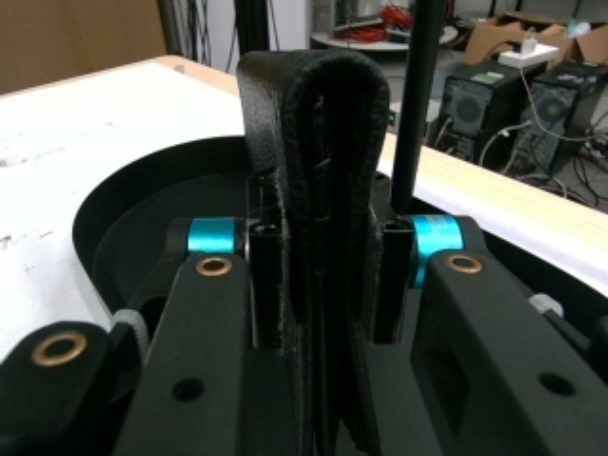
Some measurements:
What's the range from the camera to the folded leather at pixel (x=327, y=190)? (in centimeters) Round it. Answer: The folded leather at pixel (x=327, y=190) sits about 9 cm away.
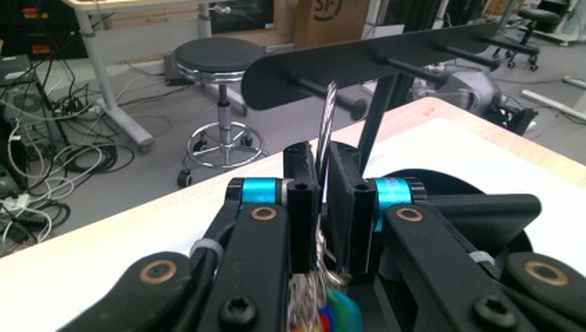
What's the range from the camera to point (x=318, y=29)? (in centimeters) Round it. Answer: Point (x=318, y=29) sits about 236 cm away.
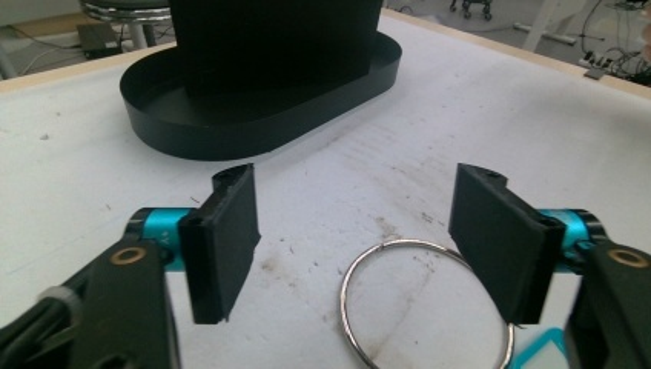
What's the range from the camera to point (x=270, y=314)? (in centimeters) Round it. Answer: Point (x=270, y=314) sits about 16 cm away.
